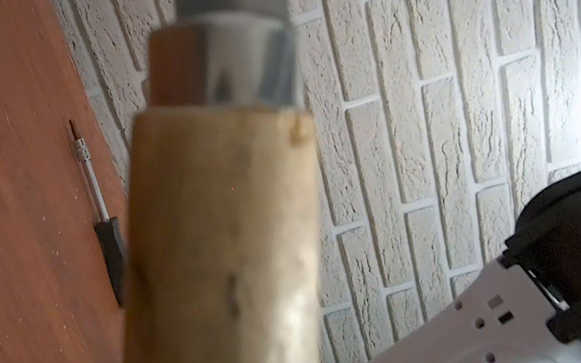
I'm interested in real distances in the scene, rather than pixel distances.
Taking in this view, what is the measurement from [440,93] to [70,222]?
0.442 metres

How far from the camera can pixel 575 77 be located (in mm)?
612

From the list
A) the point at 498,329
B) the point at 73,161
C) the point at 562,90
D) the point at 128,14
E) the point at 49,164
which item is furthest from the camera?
the point at 562,90

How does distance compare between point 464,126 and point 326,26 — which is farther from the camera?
point 464,126

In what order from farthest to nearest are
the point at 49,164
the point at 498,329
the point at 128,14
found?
the point at 128,14 → the point at 49,164 → the point at 498,329

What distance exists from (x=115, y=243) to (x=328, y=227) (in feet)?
1.013

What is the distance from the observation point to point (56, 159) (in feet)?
1.226

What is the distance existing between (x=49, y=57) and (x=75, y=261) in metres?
0.181

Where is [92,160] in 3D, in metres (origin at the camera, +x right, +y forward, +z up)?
(-0.201, 0.450, 0.019)

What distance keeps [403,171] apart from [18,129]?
462mm

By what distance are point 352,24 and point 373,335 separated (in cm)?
42.4

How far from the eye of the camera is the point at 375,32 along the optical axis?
1.816 feet

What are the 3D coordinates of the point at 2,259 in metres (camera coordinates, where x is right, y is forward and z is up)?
(-0.176, 0.268, -0.045)

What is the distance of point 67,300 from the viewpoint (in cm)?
33.9

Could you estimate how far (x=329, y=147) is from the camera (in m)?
0.606

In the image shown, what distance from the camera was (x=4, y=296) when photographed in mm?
265

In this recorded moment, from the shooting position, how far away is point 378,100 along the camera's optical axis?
23.17 inches

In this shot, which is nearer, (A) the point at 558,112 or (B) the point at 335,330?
(A) the point at 558,112

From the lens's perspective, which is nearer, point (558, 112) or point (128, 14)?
point (128, 14)

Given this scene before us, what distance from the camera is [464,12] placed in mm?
559

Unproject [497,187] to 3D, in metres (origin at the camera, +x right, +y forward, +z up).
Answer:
(0.258, 0.661, -0.003)

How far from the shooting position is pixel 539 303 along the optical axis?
30.4 cm

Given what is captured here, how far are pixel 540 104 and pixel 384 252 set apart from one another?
0.256 metres
